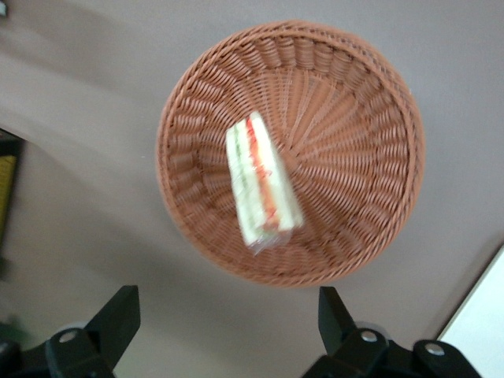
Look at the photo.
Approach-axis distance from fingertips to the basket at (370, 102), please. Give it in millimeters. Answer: ~194 mm
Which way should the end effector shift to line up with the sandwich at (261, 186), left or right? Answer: right
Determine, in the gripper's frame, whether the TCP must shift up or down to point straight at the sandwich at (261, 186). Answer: up
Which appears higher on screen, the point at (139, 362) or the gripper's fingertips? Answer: the gripper's fingertips
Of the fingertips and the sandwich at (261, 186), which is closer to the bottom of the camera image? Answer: the fingertips
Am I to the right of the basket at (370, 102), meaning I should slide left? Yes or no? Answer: no
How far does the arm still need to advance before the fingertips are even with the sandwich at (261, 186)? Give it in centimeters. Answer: ~14.3 cm
